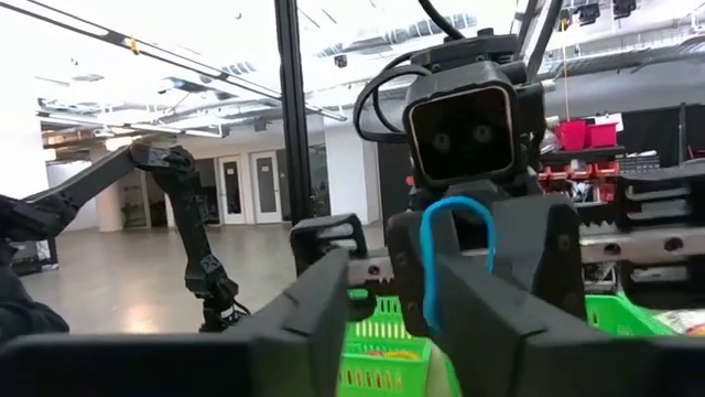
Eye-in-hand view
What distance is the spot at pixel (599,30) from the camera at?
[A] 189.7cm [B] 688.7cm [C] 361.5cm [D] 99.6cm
C
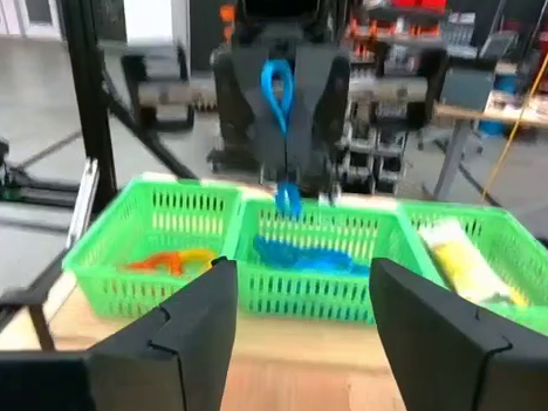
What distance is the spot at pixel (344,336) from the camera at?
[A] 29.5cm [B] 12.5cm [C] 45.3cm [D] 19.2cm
A
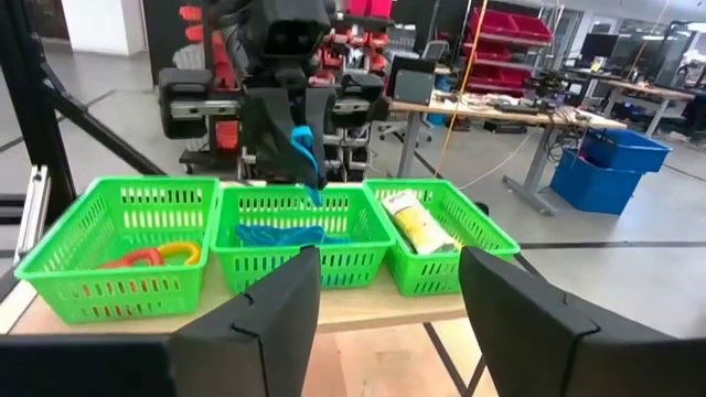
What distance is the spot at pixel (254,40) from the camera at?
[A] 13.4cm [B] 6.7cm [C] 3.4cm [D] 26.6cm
D
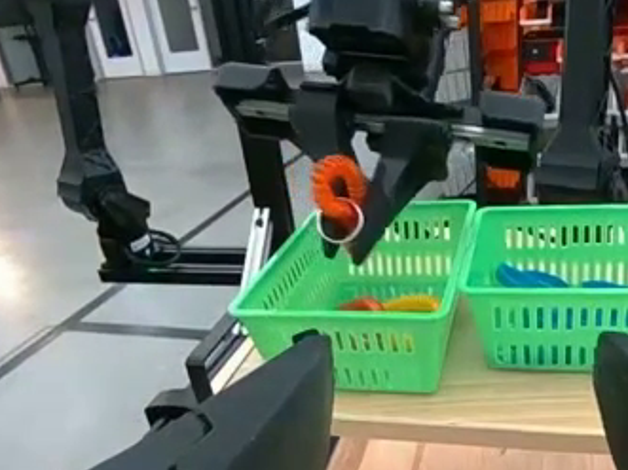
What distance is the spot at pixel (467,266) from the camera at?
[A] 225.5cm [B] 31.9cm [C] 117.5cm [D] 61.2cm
B
